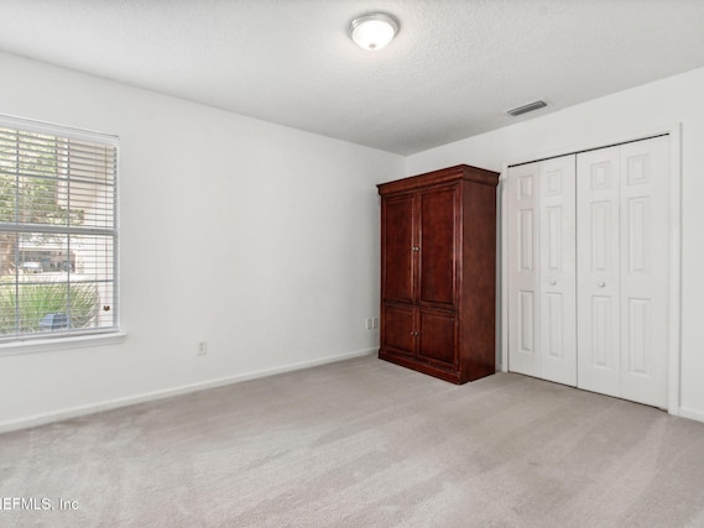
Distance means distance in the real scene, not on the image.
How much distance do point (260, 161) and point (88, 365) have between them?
2.29 metres

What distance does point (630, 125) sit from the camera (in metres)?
3.12

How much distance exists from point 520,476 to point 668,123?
2.79 metres

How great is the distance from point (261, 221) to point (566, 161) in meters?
2.91

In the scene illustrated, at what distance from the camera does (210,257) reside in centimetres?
339

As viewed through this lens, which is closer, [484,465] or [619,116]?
[484,465]

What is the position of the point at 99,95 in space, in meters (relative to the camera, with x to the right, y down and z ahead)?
(-1.93, -1.29, 2.81)

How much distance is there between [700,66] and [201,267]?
163 inches

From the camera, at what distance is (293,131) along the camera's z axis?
13.0 ft

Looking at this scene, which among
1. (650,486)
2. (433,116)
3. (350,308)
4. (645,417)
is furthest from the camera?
(350,308)

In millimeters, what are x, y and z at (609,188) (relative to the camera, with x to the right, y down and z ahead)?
(2154, -635, 3260)

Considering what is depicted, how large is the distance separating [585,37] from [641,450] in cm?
255

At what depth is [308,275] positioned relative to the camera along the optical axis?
162 inches

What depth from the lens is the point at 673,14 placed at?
7.16ft

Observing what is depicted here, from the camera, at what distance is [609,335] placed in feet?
10.8

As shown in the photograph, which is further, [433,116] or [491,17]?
[433,116]

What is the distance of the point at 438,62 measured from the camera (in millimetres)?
2656

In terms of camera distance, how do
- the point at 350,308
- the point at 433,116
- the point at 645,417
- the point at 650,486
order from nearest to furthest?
the point at 650,486 < the point at 645,417 < the point at 433,116 < the point at 350,308

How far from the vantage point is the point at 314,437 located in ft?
8.13

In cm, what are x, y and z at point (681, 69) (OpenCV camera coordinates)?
(238, -141, 284)

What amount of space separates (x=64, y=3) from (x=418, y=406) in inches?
136

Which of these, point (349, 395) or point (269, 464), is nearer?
point (269, 464)

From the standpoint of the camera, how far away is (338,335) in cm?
437
